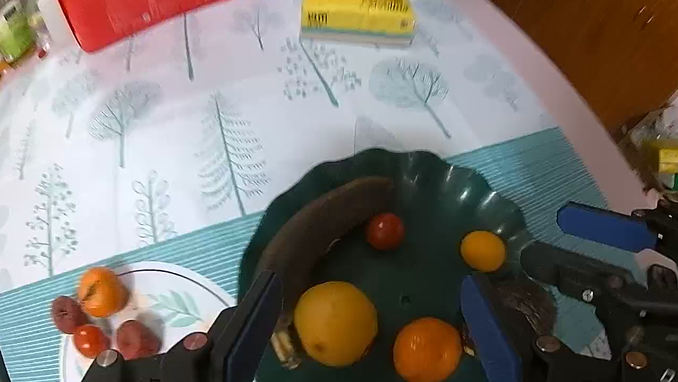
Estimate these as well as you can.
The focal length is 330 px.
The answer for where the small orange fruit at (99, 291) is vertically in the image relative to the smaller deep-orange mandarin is up.
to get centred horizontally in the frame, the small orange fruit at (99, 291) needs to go right.
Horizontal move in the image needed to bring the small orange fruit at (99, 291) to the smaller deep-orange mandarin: right.
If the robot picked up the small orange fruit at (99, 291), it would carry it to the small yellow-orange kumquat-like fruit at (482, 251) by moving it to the right in the frame.
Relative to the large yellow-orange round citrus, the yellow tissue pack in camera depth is farther.
